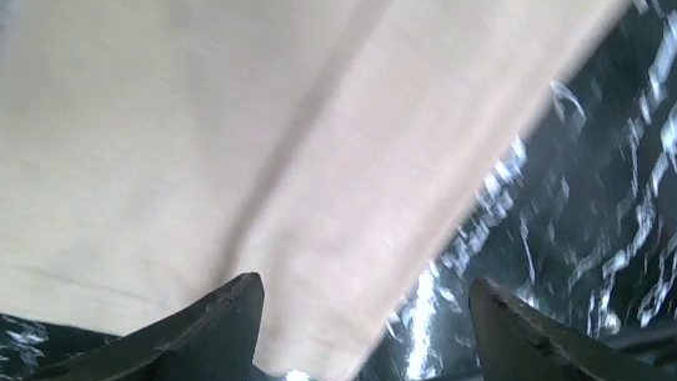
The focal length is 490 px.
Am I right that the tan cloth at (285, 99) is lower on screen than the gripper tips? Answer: No.
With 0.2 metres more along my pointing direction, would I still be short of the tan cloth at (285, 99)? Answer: No.
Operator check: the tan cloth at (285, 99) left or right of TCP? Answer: left
